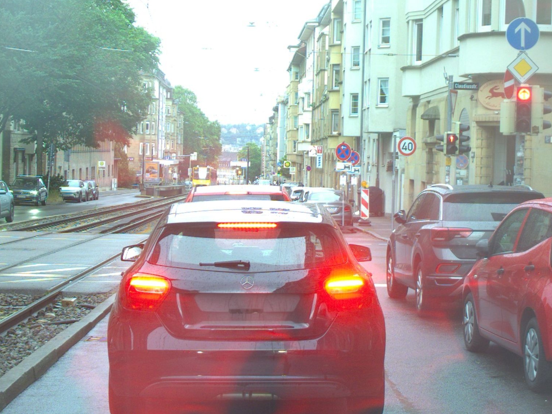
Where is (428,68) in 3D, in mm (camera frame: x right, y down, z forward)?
(5863, -5298, 48082)

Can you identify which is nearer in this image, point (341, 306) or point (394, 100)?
point (341, 306)

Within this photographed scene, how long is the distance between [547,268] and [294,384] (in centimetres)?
279

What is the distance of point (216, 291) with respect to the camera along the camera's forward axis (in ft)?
24.9

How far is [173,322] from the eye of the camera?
298 inches

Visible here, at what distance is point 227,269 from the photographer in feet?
24.9

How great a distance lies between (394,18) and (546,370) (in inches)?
1928

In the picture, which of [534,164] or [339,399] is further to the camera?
[534,164]

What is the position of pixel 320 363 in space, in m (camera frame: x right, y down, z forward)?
(0.26, 0.93, 7.49)

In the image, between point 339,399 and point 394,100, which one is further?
point 394,100

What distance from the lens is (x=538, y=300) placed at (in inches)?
370

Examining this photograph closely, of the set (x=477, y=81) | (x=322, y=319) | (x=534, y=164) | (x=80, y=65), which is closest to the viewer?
(x=322, y=319)

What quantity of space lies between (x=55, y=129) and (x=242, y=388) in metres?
72.9

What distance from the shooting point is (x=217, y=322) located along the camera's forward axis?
7564mm

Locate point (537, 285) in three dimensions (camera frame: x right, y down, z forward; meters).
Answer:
(1.99, 0.59, 9.54)

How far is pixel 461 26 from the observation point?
41802 millimetres

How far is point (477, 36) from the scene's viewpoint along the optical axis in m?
35.0

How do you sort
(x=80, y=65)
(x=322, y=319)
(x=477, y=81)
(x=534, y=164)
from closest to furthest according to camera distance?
(x=322, y=319) → (x=534, y=164) → (x=477, y=81) → (x=80, y=65)

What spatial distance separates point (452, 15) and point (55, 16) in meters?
20.7

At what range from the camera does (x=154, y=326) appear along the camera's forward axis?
7609 mm

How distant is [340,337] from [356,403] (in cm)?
41

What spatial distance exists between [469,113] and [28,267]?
20432mm

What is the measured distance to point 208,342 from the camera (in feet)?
24.8
